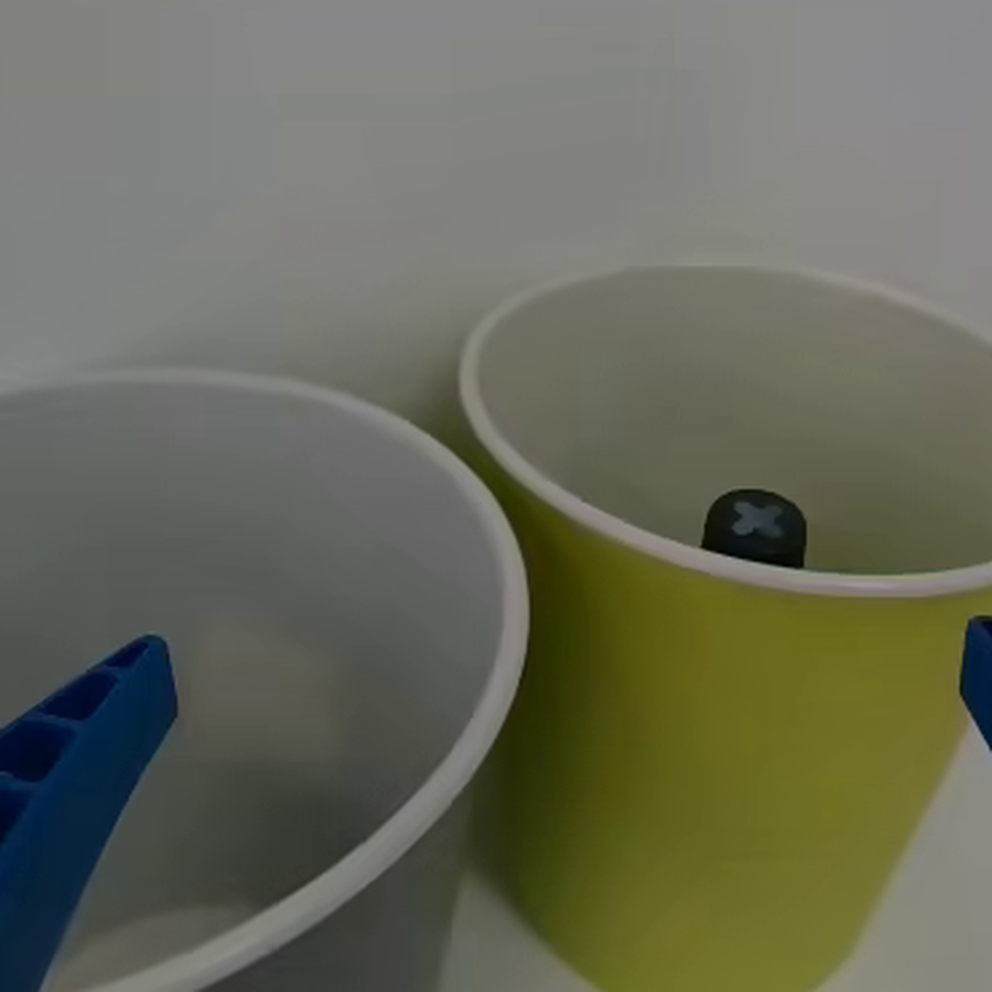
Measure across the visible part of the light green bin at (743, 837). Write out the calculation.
Actual span ≈ 28.7 cm
Opposite edges: (516, 905), (860, 285)
Span in the image = √((860 − 516)² + (905 − 285)²) = 709 px
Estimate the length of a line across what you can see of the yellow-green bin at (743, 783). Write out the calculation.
Actual span ≈ 28.6 cm
Opposite edges: (516, 905), (859, 287)
Span in the image = √((859 − 516)² + (905 − 287)²) = 707 px
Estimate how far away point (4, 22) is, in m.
0.270
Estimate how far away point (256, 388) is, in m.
0.316
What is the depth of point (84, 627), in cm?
32.9
